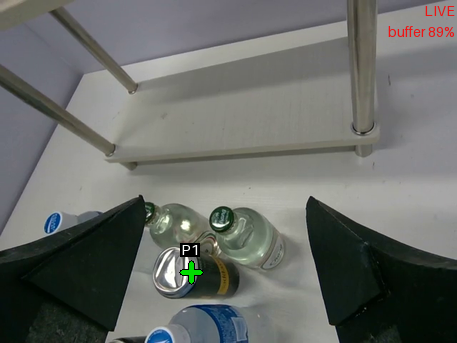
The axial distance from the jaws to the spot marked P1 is 2.4 centimetres.
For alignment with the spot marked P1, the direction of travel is left.
